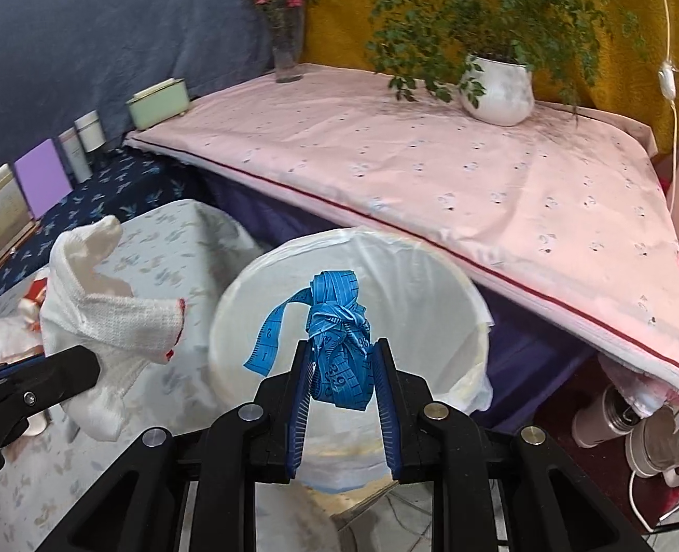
Which is more close to camera, the spot at pixel (409, 50) or the spot at pixel (157, 93)? The spot at pixel (409, 50), I think.
i need the depth for the spot at pixel (162, 406)
Roughly is fine. 23 cm, roughly.
Would the spot at pixel (309, 71) be more than 200 cm from the camera in this shot? No.
